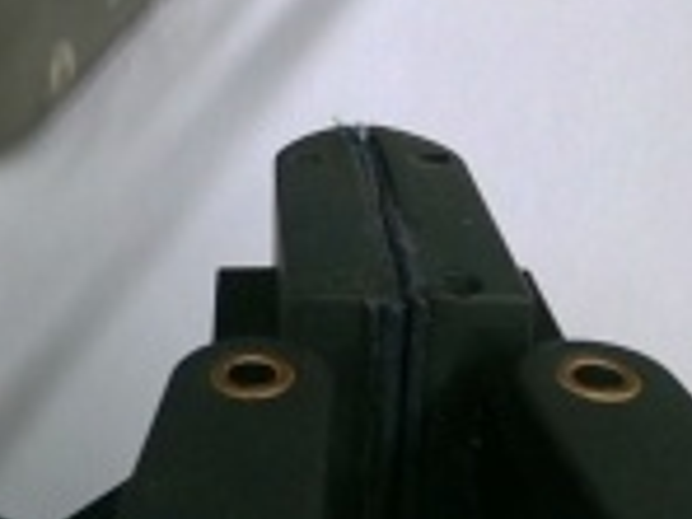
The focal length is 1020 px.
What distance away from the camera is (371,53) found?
0.618 ft

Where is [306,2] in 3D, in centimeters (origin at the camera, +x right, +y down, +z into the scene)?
(-0.8, -4.9, 19.1)

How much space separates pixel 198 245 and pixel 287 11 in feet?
0.17

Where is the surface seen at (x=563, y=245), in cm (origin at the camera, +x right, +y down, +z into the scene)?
(3.7, -0.3, 17.7)

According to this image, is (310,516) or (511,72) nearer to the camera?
(310,516)

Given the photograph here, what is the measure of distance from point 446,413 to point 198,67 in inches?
4.56

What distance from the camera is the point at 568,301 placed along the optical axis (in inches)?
6.80

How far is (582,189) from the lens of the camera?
0.18 metres

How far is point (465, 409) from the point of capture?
81mm

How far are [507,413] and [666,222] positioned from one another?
118 mm

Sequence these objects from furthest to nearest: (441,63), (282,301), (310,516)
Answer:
(441,63), (282,301), (310,516)

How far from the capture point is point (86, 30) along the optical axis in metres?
0.16

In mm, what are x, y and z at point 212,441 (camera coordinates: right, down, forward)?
(-8, 11, 65)

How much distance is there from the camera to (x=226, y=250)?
0.17 metres

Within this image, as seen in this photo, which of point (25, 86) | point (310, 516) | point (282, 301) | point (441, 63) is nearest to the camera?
point (310, 516)

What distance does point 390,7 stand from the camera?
19.4 centimetres

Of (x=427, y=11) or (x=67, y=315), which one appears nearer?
(x=67, y=315)

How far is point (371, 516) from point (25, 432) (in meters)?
0.08

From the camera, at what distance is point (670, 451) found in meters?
0.07

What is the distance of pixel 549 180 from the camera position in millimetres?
182

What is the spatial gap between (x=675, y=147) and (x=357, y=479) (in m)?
0.13

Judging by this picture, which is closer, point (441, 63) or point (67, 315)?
point (67, 315)

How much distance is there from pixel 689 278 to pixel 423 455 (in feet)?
0.36
